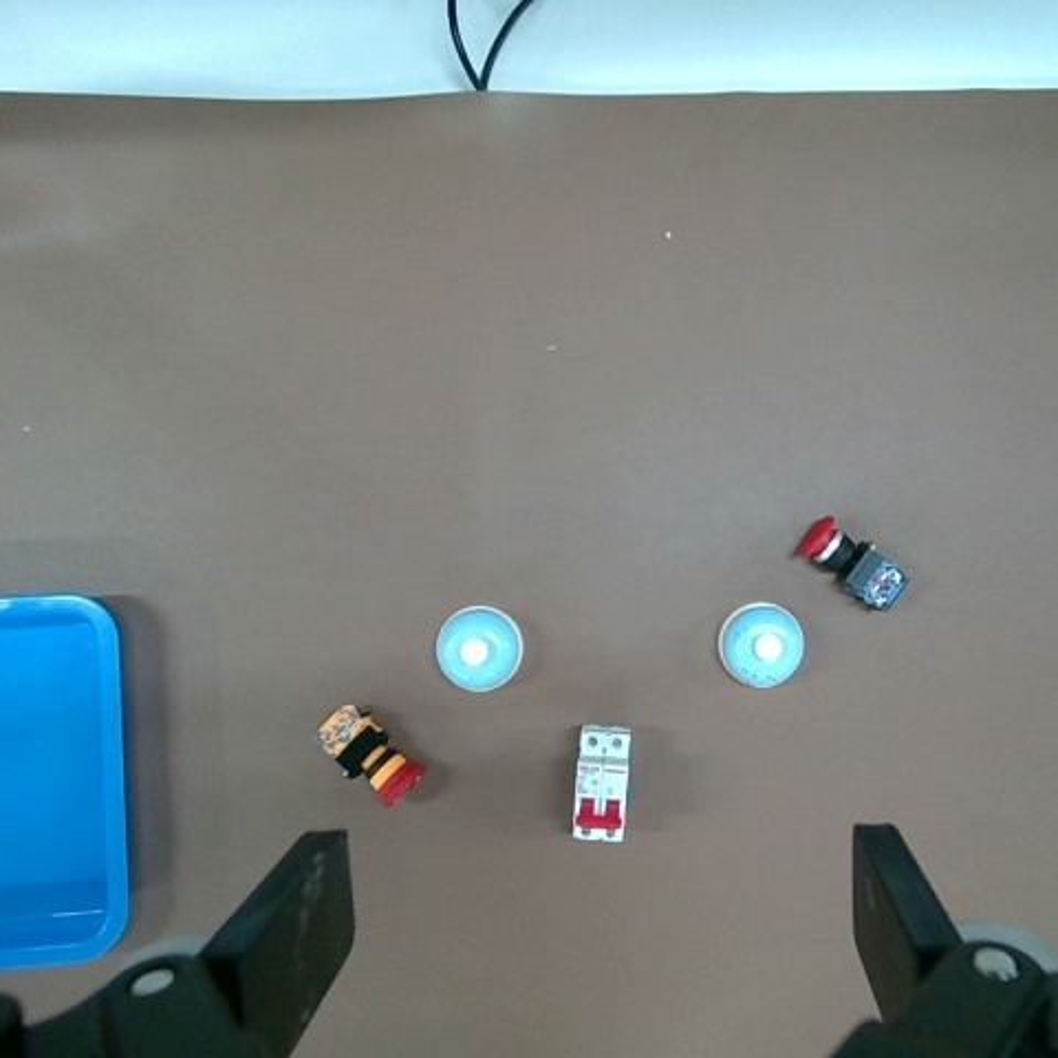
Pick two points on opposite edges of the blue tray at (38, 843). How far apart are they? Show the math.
Physical size: about 25.9 cm
Edge pixels: (37, 598), (37, 964)
Size in pixels = 964 - 598 = 366 px
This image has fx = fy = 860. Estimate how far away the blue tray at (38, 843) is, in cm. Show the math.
Distance from the camera = focal length * physical size / size in pixels = 860 * 25.9 / 366 = 60.9 cm
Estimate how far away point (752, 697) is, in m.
0.66
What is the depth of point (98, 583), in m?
0.64
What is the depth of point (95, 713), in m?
0.64
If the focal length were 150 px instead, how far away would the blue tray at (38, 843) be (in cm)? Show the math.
Distance from the camera = focal length * physical size / size in pixels = 150 * 25.9 / 366 = 10.6 cm
